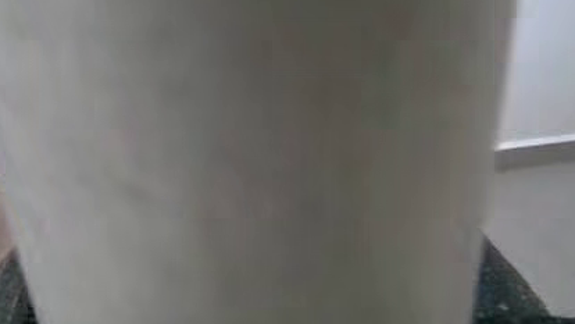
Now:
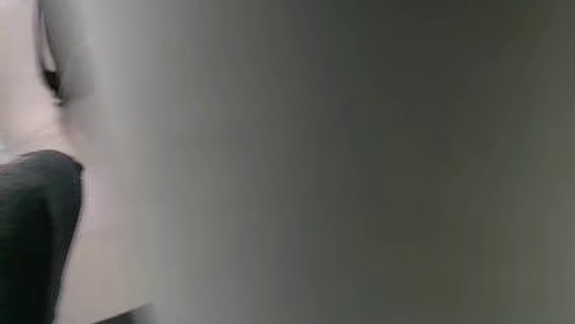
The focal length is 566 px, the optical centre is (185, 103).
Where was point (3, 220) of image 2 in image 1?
on the gripper
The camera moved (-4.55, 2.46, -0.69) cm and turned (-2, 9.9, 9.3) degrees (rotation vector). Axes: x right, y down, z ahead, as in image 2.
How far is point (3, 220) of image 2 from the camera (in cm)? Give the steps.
In image 1: it moves with the camera, so can't triangulate
Estimated depth ≈ 7.3 cm
